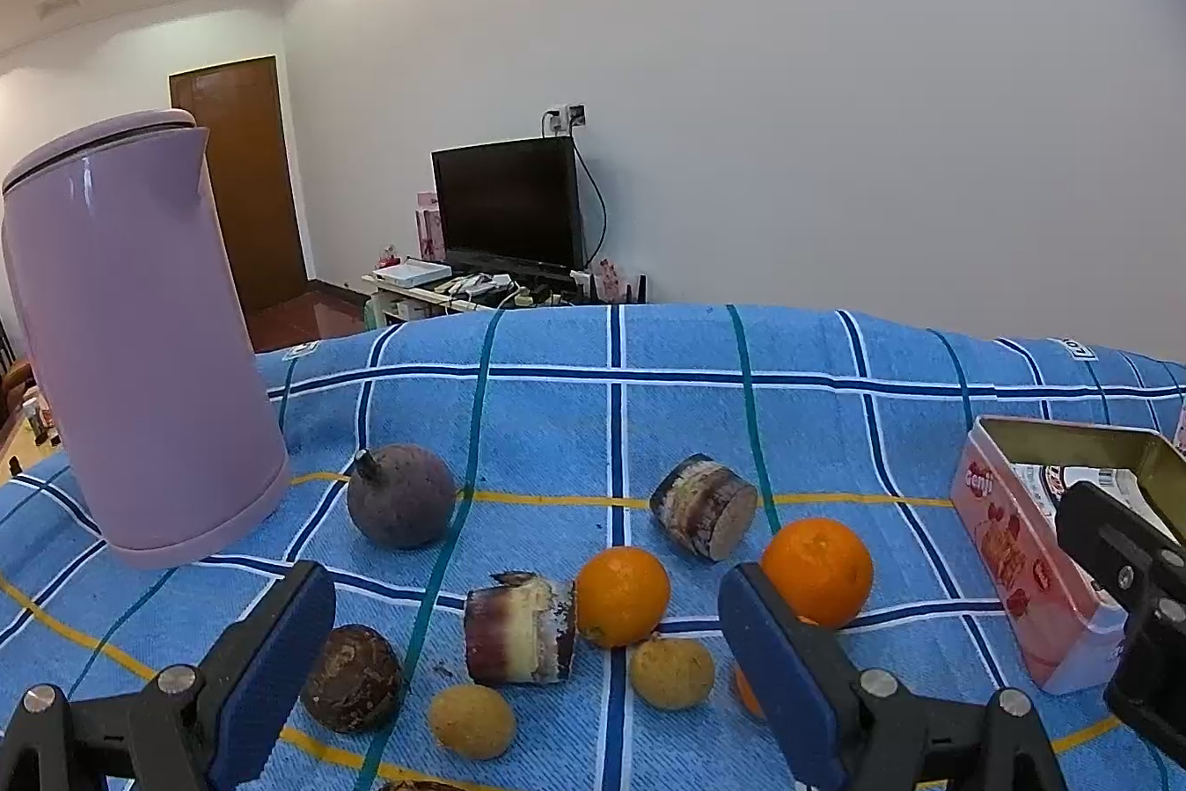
I'm trying to figure out the layout here. Is the lilac kettle on the left or the right of the purple fig-like fruit located at <398, 487> in the photo?
[A] right [B] left
Answer:
[B] left
Where is the small yellow-brown fruit located at <472, 721> vertically in the frame compared to the lilac kettle, up or down?
[A] down [B] up
Answer:
[A] down
Can you confirm whether the purple fig-like fruit located at <398, 487> is narrower than 100 millimeters?
[A] No [B] Yes
Answer:
[B] Yes
With the small yellow-brown fruit located at <472, 721> as the goal, is the required motion of the lilac kettle to the left or to the right in the image?
[A] right [B] left
Answer:
[A] right
Toward which side of the frame must the round dark-brown fruit located at <354, 681> be moved to get to the lilac kettle? Select left or right.
[A] left [B] right
Answer:
[A] left
